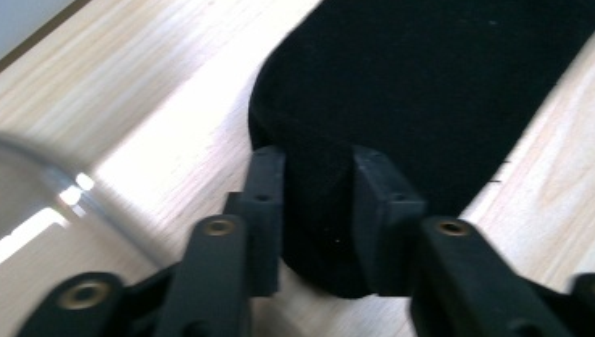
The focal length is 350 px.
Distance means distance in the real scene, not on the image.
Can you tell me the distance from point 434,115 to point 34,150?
12.6 centimetres

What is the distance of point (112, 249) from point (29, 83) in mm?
61

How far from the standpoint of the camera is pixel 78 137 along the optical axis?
109 mm

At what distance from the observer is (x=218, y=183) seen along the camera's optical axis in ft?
0.366

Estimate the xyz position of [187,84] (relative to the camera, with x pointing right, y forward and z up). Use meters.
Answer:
(-0.037, 0.118, 0.028)

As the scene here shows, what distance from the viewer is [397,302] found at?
0.361 ft

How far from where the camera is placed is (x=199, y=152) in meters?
0.113

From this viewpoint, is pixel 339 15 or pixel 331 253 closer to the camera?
pixel 331 253

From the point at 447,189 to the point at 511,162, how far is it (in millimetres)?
38

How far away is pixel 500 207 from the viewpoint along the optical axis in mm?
122

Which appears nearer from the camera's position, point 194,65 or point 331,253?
point 331,253

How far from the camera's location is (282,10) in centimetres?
12.9

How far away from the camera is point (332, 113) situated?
0.361 feet

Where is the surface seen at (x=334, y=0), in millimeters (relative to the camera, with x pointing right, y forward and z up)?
(13, 120, 57)

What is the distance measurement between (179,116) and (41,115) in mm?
43

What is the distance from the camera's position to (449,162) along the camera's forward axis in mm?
109

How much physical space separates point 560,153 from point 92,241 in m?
0.163

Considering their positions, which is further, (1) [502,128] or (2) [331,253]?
(1) [502,128]

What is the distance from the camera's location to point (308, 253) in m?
0.096

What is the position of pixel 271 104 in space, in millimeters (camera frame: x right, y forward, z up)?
(-8, 106, 19)

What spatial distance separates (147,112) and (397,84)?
3.23 inches
